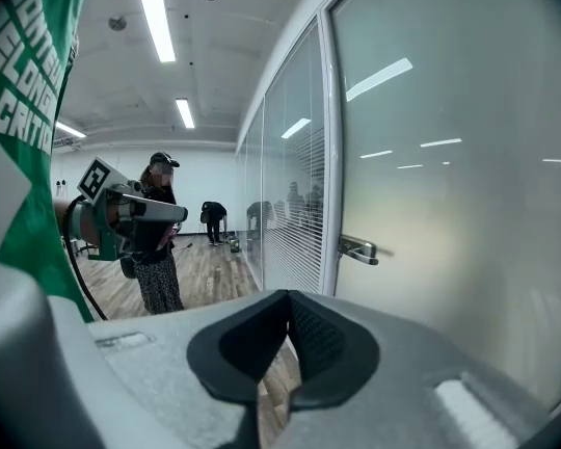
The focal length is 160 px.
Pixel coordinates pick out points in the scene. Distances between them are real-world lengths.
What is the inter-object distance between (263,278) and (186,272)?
54.53 inches

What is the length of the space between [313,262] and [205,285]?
71.03 inches

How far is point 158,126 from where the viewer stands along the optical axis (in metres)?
3.273

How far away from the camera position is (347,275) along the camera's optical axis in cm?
60.7

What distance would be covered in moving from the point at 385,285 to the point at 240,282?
2.030 meters

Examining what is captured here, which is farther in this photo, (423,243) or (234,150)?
(234,150)

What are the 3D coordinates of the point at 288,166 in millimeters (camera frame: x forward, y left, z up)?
(1000, -50, 385)

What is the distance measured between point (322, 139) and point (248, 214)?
6.269 ft

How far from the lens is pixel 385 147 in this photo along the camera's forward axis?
394 mm

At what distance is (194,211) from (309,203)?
4.333 metres

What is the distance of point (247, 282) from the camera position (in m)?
2.164

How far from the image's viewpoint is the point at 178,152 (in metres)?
3.871

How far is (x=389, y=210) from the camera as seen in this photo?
420 mm

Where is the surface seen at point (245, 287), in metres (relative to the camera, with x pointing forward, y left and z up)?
(2.021, 0.463, -0.837)

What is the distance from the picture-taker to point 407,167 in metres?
0.343

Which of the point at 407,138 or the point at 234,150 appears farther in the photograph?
the point at 234,150

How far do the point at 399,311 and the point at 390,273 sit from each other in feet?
0.411

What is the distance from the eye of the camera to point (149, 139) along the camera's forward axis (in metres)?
3.313

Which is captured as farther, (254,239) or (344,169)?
(254,239)

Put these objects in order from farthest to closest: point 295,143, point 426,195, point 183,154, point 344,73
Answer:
1. point 183,154
2. point 295,143
3. point 344,73
4. point 426,195

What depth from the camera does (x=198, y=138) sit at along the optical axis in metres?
3.790

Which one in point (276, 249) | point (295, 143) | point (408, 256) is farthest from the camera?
point (276, 249)

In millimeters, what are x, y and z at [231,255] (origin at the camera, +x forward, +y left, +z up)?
(3164, 1012, -636)
